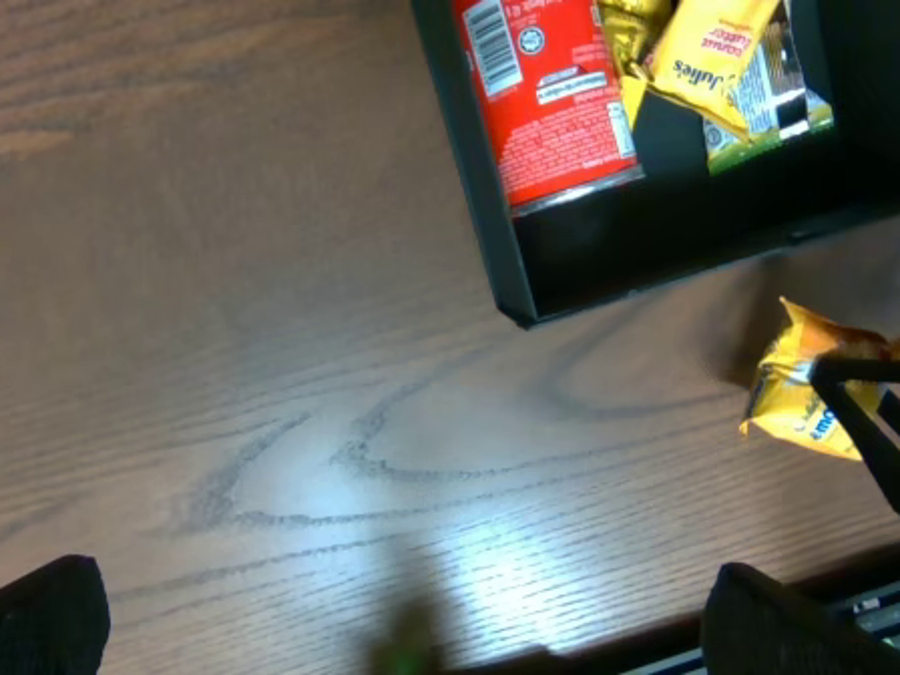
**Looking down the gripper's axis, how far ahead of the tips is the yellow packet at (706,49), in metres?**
0.25 metres

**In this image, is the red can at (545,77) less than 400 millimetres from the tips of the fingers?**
yes

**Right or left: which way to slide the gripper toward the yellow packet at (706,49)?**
right

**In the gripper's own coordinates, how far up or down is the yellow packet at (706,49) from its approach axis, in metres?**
up 0.07 metres

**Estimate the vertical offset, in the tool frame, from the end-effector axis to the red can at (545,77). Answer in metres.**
up 0.06 metres

